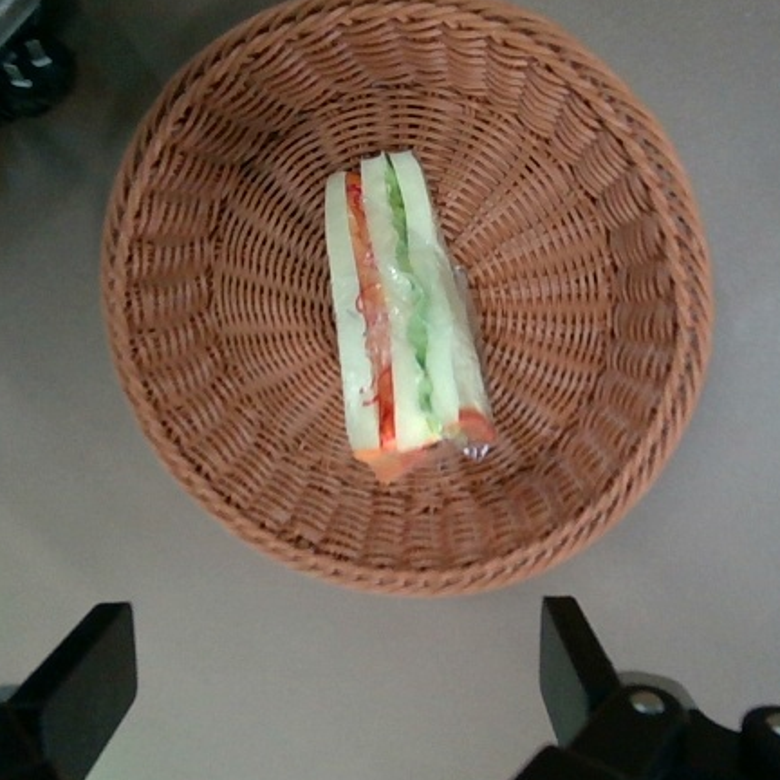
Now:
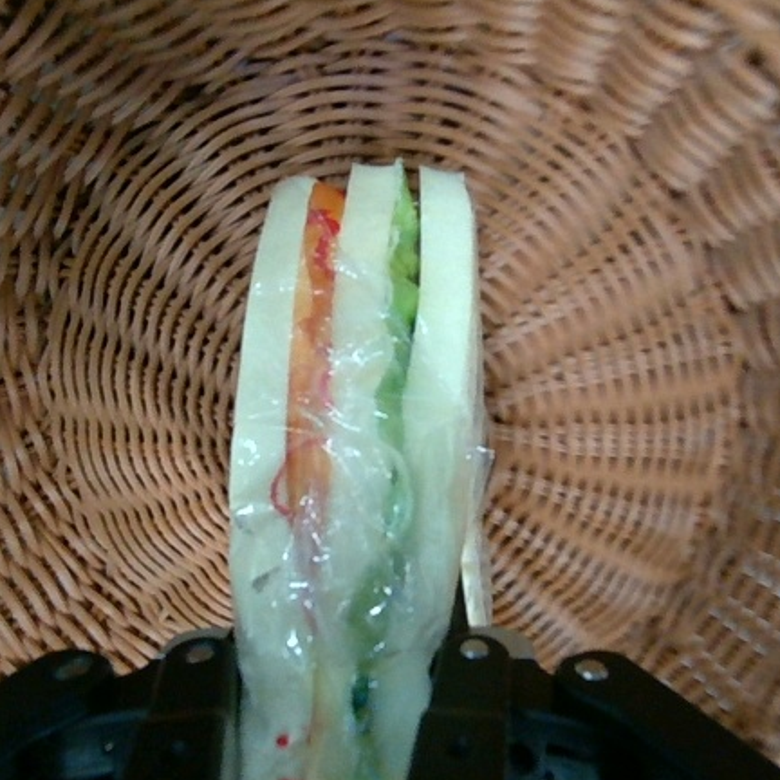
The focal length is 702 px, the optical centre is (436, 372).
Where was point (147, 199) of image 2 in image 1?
[257, 200]
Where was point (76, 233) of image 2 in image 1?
[221, 227]
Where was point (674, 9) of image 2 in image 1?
[506, 51]
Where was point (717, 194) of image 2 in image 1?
[562, 136]
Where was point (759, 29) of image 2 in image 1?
[547, 55]
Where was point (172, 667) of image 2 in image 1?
on the gripper
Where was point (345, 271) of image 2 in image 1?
[367, 210]
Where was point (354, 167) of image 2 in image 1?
[362, 161]
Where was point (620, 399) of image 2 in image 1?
[538, 263]
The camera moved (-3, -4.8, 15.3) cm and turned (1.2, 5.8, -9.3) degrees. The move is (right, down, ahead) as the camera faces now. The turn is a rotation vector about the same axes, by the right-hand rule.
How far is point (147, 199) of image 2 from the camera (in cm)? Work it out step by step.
Same point in image 1: (257, 200)
Lens distortion: small
With the camera's turn undone = (257, 200) rotated by (-1.2, -5.8, 9.3) degrees = (211, 178)
Disparity in x = 211 - 147 = 64 px
Pixels from centre = 211 - 436 = -225 px
Depth = (focal length * move right - pixels from centre * move ahead) / disparity = (702 * (-3) - (-225) * 15.3) / 64 = (-2106 - (-3442.5)) / 64 = 1336.5 / 64 = 20.9 cm
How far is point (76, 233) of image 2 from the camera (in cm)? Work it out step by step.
Same point in image 1: (221, 227)
Lens distortion: small
With the camera's turn undone = (221, 227) rotated by (-1.2, -5.8, 9.3) degrees = (168, 198)
Disparity in x = 168 - 76 = 92 px
Pixels from centre = 168 - 436 = -268 px
Depth = (focal length * move right - pixels from centre * move ahead) / disparity = (702 * (-3) - (-268) * 15.3) / 92 = (-2106 - (-4100.4)) / 92 = 1994.4 / 92 = 21.7 cm
